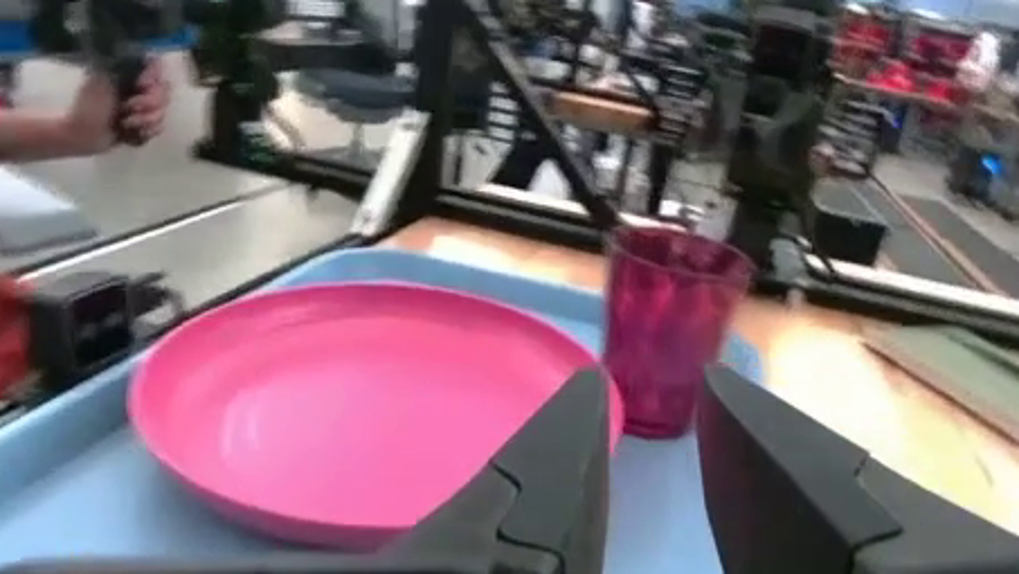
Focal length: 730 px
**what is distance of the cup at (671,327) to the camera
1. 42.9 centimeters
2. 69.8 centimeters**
1

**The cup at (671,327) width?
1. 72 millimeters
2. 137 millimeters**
1

